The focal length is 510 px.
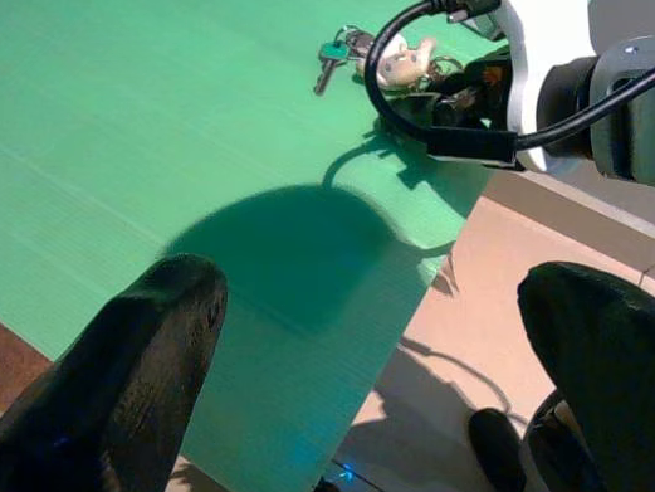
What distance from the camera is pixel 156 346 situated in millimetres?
70

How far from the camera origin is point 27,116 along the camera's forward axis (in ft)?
0.971

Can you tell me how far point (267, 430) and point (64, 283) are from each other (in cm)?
12.3

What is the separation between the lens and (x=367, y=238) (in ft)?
0.898

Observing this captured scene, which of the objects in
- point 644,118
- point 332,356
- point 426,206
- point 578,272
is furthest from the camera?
point 426,206

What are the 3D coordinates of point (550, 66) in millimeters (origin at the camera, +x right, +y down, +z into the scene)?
(96, -77, 214)

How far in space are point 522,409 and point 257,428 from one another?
675 millimetres

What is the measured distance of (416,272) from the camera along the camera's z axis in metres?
0.266

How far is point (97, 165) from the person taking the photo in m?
0.282

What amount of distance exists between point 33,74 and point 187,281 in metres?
0.293

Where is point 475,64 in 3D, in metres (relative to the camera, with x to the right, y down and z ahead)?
(0.071, -0.087, 0.240)

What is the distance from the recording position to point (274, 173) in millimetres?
287

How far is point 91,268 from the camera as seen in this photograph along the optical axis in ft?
0.840

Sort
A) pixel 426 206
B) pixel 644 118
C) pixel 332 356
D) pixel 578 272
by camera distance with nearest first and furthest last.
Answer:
1. pixel 578 272
2. pixel 644 118
3. pixel 332 356
4. pixel 426 206

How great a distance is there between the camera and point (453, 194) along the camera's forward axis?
0.287 meters

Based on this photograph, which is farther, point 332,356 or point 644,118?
point 332,356

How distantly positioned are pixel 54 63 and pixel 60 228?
0.119 meters

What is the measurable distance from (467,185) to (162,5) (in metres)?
0.235

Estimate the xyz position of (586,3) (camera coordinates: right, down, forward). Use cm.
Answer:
(11.5, -10.7, 21.9)

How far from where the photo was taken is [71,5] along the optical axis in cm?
33.9

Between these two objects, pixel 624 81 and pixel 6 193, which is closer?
pixel 624 81

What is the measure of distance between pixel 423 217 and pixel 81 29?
0.822ft

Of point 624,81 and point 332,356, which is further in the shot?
point 332,356
